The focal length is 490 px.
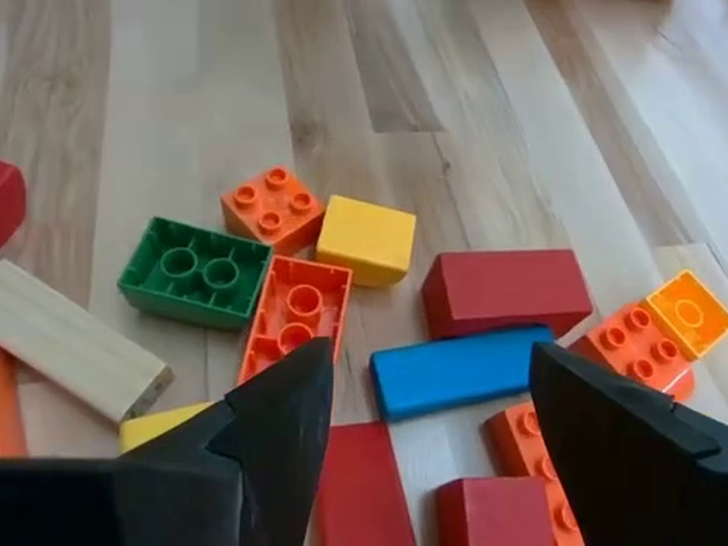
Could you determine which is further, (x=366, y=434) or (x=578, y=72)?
(x=578, y=72)

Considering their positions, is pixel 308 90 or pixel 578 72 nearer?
pixel 308 90

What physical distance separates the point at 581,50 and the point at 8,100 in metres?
0.333

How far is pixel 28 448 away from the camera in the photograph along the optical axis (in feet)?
0.554

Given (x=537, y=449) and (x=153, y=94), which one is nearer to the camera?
(x=537, y=449)

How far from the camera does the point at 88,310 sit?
0.196 meters

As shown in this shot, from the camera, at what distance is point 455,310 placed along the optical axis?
7.17 inches

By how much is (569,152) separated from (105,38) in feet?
0.856

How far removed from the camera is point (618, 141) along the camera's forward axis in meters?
0.284

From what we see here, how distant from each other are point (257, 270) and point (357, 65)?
156 millimetres

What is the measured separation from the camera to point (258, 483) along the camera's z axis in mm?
61

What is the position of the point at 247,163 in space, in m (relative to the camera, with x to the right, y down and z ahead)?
(-0.055, -0.053, 0.241)

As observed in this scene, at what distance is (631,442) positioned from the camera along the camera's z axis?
0.221ft

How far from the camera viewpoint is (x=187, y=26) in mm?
282

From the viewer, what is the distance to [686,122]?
30.2 centimetres

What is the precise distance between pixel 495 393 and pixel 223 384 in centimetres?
10.3

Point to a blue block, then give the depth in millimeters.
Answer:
[458, 372], 185 millimeters

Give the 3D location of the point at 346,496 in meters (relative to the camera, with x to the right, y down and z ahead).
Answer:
(-0.005, 0.074, 0.161)
